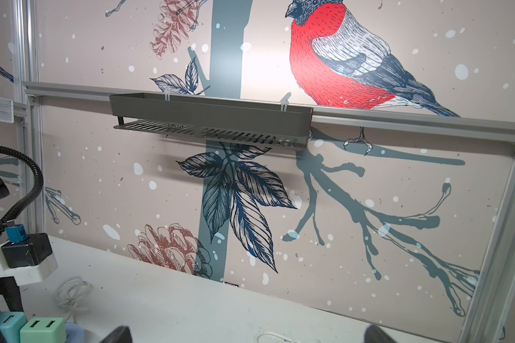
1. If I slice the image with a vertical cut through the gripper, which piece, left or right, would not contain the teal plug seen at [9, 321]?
right
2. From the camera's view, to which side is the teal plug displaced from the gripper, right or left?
left
